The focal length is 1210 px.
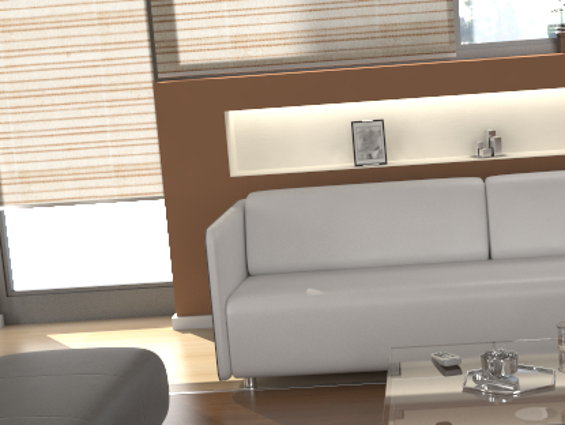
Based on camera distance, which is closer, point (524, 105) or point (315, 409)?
point (315, 409)

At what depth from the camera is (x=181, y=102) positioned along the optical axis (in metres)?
5.82

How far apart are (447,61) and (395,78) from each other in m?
0.28

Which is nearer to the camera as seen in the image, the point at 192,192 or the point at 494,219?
the point at 494,219

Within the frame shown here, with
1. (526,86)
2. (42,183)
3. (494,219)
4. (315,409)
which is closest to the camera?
(315,409)

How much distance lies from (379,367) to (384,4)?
1.90 meters

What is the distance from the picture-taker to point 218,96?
5.79m

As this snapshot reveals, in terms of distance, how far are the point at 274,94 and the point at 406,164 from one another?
711 mm

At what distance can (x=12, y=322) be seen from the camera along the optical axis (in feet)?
21.0

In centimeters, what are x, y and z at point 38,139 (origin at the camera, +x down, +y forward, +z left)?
(-35, 601, 118)

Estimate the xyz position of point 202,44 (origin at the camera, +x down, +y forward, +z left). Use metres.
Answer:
(-0.80, 5.85, 0.38)

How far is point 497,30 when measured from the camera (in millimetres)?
5937

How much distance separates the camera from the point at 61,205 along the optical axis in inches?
238

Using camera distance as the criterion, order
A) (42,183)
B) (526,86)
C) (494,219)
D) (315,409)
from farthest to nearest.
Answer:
(42,183) > (526,86) > (494,219) > (315,409)

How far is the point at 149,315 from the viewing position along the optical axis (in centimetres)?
632

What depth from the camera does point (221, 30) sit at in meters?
5.83

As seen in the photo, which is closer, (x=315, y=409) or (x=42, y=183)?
(x=315, y=409)

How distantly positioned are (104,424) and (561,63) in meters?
3.04

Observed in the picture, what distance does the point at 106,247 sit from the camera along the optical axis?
6331mm

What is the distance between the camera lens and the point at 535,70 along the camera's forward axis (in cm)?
560

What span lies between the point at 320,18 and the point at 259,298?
5.45ft

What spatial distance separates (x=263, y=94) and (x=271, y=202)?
70 cm

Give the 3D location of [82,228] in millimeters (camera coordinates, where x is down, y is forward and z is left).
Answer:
(83, 6330, 1029)
